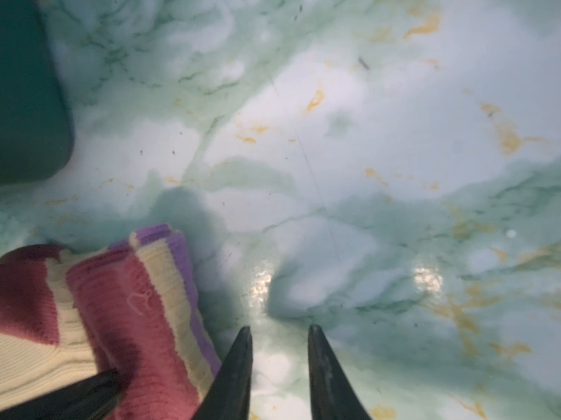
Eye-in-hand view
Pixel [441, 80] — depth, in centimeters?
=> I'd estimate 7.5 cm.
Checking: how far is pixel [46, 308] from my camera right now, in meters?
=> I'd say 0.130 m.
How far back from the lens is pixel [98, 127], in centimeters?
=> Maybe 11.3 cm.
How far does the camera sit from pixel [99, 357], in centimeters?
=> It's about 10.1 cm away.
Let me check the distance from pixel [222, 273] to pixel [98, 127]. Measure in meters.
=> It comes to 0.090 m.
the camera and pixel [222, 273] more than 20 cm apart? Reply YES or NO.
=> NO
